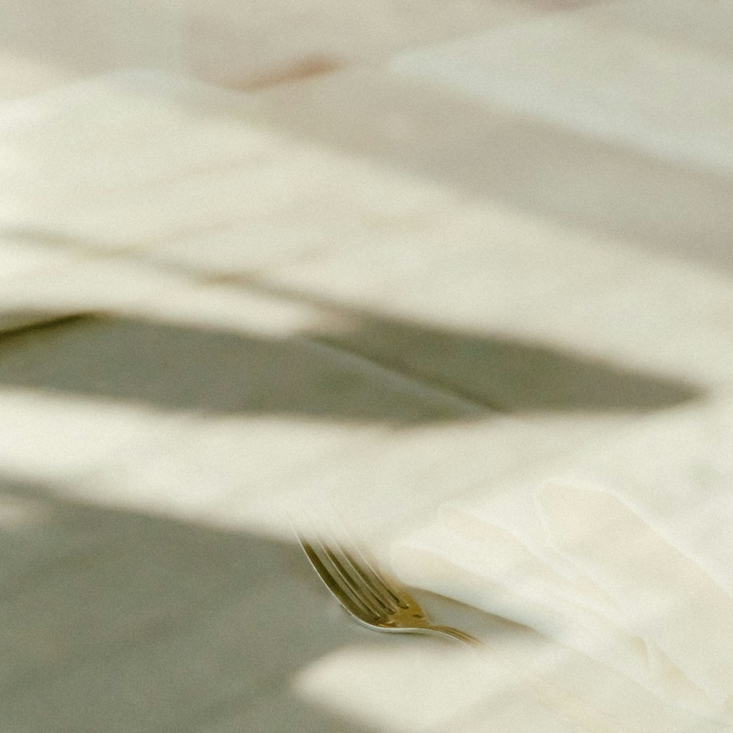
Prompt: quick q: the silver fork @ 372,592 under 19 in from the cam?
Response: No.

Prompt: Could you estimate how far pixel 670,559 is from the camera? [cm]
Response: 100.7 cm.

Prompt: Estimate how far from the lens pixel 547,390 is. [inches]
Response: 47.2 in.

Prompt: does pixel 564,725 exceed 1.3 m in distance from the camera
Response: No.

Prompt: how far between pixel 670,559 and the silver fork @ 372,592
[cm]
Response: 12.3 cm.

